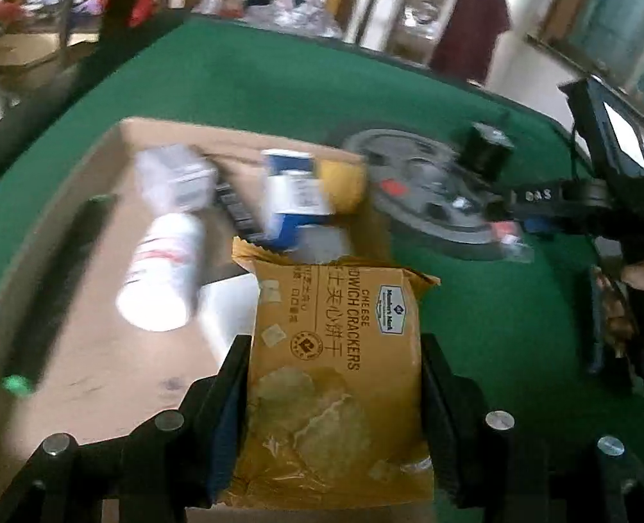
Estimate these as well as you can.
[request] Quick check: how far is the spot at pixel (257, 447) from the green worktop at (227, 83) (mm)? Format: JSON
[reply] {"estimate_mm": 428}
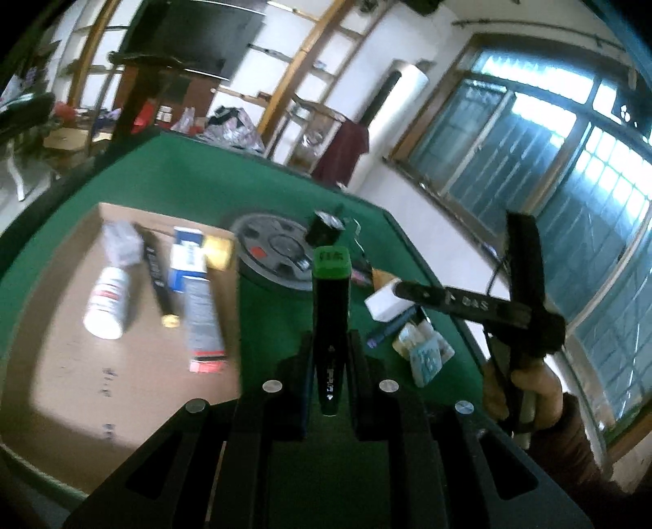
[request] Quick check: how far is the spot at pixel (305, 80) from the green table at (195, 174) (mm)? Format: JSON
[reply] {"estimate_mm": 1883}
